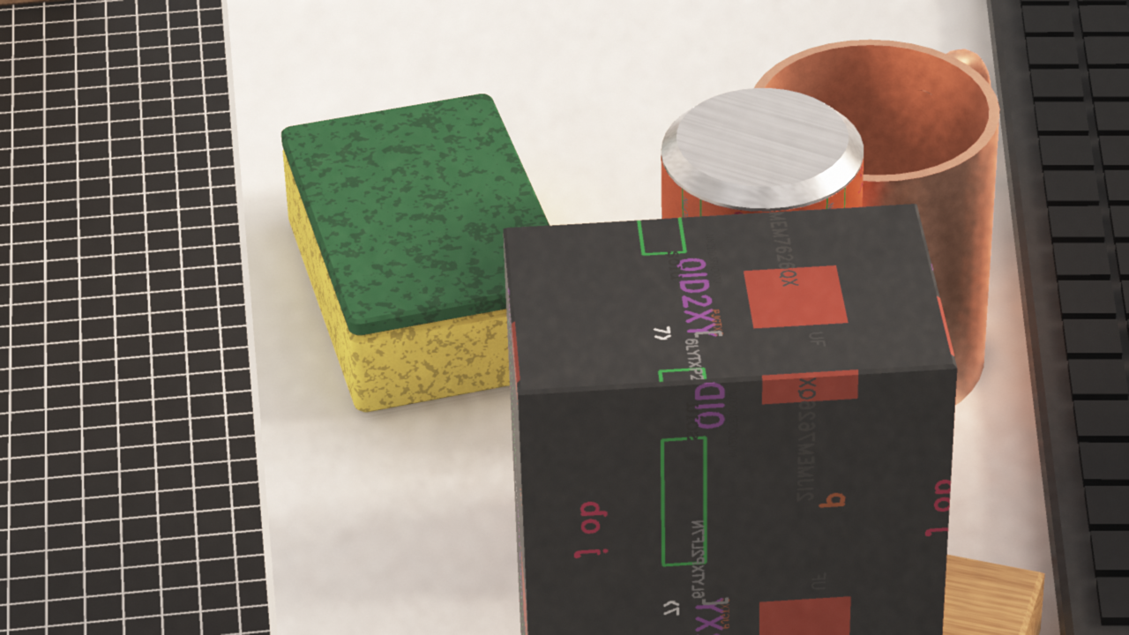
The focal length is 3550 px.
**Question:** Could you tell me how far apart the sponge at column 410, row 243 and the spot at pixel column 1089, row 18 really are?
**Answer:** Around 263 millimetres

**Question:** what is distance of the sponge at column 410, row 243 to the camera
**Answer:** Around 1058 millimetres

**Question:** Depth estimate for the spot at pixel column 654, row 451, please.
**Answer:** Around 810 millimetres

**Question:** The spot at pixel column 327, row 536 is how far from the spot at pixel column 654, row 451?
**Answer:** Around 219 millimetres

